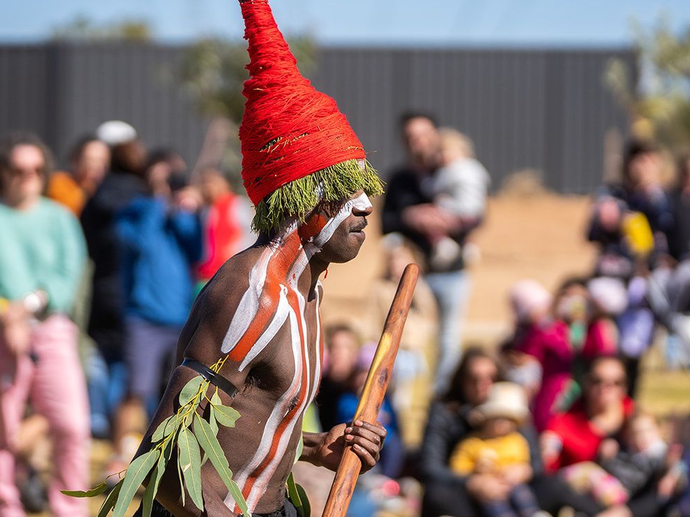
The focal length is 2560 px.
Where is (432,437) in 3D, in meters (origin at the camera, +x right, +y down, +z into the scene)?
(0.52, 1.06, 15.14)

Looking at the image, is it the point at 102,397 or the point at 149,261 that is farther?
the point at 102,397

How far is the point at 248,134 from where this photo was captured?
6317mm

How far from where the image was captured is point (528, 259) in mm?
49368

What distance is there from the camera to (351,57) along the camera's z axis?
58711 millimetres

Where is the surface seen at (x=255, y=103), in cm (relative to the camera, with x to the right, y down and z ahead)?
(-22, -38, 633)

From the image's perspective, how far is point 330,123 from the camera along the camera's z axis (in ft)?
20.6

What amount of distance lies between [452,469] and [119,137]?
387cm

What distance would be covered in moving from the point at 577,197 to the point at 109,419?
142 feet

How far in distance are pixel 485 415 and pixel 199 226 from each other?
2.41 metres

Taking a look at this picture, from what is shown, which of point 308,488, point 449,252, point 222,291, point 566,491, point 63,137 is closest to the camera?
point 222,291

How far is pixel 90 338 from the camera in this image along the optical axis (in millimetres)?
17438

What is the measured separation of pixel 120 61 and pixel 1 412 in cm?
4432

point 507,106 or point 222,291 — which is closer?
point 222,291

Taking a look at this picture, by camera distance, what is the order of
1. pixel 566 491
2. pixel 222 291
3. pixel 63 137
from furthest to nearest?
pixel 63 137 > pixel 566 491 > pixel 222 291

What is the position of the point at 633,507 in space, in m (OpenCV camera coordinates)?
(1.68, 1.45, 14.90)

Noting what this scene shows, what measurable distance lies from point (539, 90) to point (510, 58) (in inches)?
43.9

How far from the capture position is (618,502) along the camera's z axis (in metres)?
15.0

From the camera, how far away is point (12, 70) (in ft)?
182

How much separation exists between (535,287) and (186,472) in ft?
43.4

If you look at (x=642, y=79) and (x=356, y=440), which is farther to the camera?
(x=642, y=79)

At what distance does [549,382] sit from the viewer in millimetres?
17261

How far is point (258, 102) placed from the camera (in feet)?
20.8
